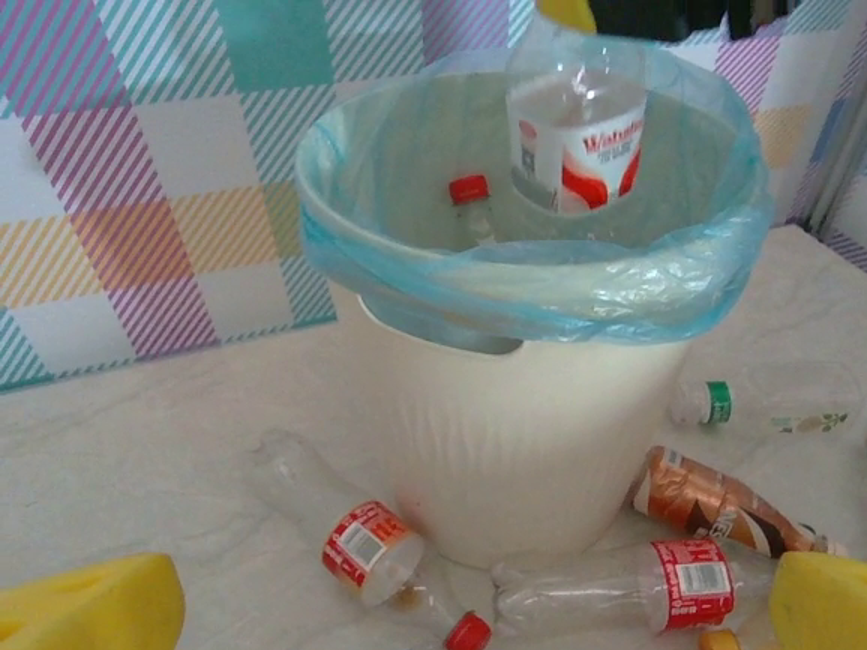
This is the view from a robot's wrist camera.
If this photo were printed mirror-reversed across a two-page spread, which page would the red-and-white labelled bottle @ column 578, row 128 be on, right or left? Left
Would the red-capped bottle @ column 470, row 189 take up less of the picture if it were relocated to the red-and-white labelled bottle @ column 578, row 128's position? No
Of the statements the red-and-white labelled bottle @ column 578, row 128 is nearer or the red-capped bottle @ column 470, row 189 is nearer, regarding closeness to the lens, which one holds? The red-and-white labelled bottle is nearer
